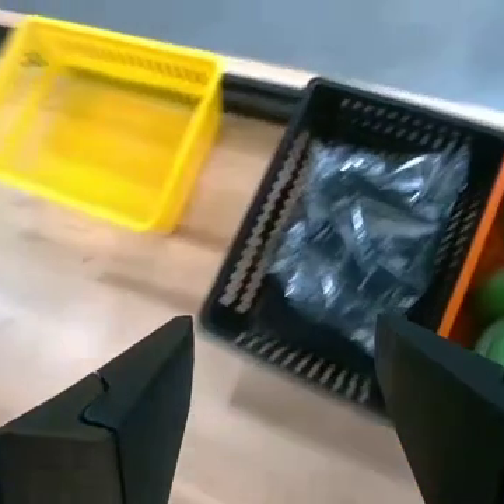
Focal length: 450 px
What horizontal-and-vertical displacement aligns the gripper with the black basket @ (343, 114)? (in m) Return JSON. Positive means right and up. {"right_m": 0.044, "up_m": 0.039}
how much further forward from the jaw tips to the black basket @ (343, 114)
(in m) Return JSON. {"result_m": 0.173}
